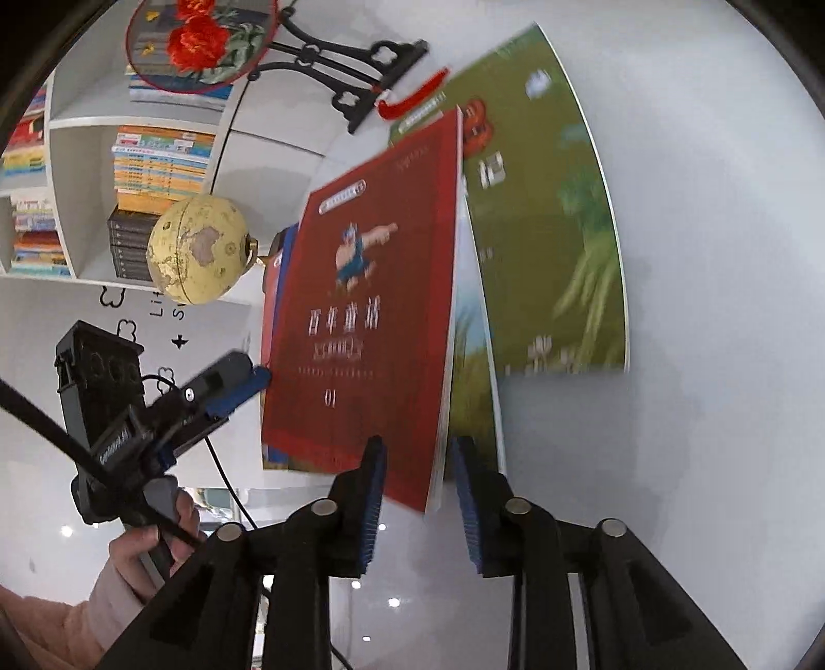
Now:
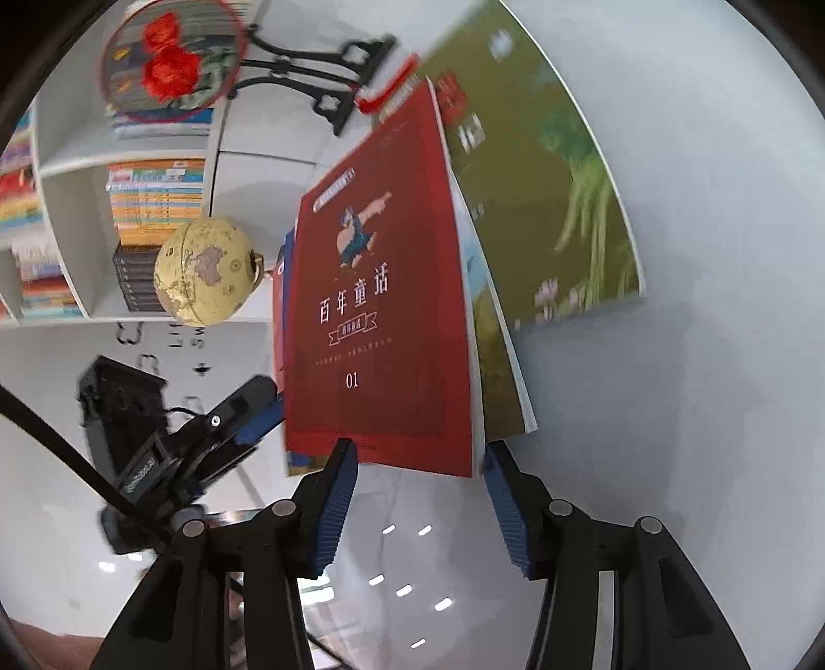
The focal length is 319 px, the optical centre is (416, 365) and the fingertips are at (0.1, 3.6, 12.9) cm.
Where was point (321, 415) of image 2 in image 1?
[298, 422]
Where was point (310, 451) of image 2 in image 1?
[286, 451]
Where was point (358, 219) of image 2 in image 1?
[360, 240]
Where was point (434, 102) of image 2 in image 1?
[458, 138]
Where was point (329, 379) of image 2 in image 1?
[309, 390]
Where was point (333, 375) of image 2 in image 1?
[313, 388]
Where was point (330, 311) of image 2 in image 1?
[319, 324]
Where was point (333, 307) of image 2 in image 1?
[322, 321]
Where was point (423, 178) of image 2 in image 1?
[431, 219]
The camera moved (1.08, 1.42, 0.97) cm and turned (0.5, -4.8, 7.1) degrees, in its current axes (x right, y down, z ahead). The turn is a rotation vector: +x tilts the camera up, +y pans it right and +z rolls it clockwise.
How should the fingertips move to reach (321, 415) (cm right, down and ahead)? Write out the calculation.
Same point in image 1: (298, 422)
Lens distortion: small
With the camera's turn undone = (298, 422) rotated by (-0.5, 4.8, -7.1) degrees = (335, 436)
Disparity in y = 436 - 415 = 21 px
Pixels from centre = 436 - 365 = 71 px
Depth = (focal length · move down - pixels from centre · move ahead) / disparity = (319 · 1.42 - 71 · 0.97) / 21 = (452.98 - 68.87) / 21 = 384.11 / 21 = 18.3 cm
Right of the camera ≈ -5.6 cm
Down from the camera ≈ 3.0 cm
Offset = (right, down, depth) - fingertips = (-5.6, 3.0, 18.3) - (0.1, 3.6, 12.9) = (-5.7, -0.6, 5.4) cm
Between the fingers? no
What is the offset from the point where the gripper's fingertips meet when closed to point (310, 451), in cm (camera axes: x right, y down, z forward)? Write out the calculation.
Same point in image 1: (286, 451)
Lens distortion: too large to triangulate
Depth ≈ 19.0 cm
Right of the camera ≈ -6.7 cm
Down from the camera ≈ 5.5 cm
Offset = (right, down, depth) - fingertips = (-6.7, 5.5, 19.0) - (0.1, 3.6, 12.9) = (-6.8, 1.9, 6.1) cm
Between the fingers? no
